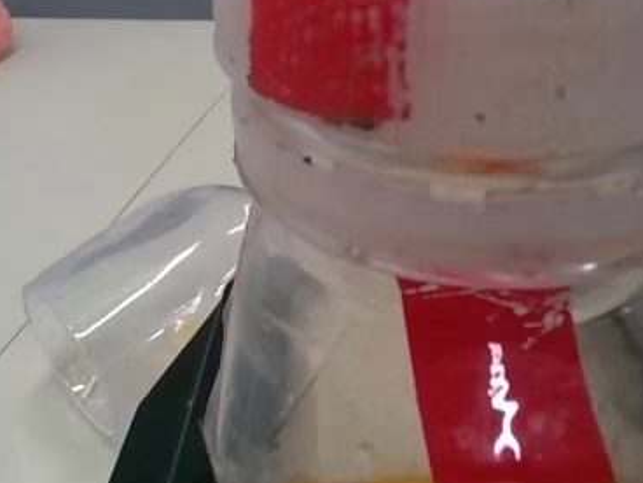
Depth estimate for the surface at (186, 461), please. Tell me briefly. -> The camera is separated from the surface at (186, 461) by 65 millimetres.
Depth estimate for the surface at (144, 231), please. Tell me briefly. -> The camera is separated from the surface at (144, 231) by 235 millimetres.
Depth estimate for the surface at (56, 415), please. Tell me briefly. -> The camera is separated from the surface at (56, 415) by 253 millimetres.
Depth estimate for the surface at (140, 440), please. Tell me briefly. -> The camera is separated from the surface at (140, 440) by 69 millimetres.
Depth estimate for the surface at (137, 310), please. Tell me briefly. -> The camera is separated from the surface at (137, 310) by 224 millimetres.
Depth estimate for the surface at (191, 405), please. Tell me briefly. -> The camera is separated from the surface at (191, 405) by 70 millimetres.
